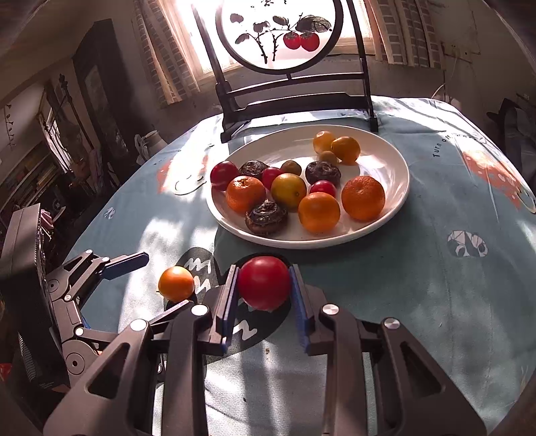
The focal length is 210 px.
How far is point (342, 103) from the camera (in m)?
0.39
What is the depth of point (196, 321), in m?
0.07
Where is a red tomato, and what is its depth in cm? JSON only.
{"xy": [264, 282], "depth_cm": 10.1}
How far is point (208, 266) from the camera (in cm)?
21.3
